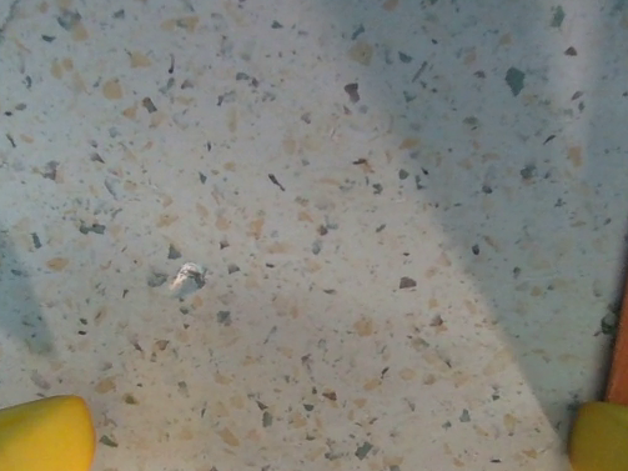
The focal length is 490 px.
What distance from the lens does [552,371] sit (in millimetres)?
90

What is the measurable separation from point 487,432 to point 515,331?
2.1 cm

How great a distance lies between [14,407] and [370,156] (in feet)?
0.250

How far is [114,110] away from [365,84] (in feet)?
0.151

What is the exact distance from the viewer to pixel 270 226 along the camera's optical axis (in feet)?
0.297

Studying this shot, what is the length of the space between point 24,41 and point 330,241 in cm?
6.7

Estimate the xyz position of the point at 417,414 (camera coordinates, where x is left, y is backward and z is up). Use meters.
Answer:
(-0.020, -0.093, -0.035)

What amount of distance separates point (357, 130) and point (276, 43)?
21mm

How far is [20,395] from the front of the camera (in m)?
0.100

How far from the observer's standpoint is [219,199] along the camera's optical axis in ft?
0.297

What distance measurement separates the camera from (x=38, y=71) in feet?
0.296

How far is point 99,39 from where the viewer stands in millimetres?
88

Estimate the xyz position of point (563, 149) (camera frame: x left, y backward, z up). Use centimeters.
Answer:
(-4.4, -8.4, 1.5)

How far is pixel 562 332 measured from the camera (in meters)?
0.089

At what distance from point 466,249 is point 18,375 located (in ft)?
0.306

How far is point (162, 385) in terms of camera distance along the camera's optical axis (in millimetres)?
97

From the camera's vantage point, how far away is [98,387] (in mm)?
98

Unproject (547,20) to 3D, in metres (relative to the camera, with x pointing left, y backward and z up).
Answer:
(-0.039, -0.081, 0.036)
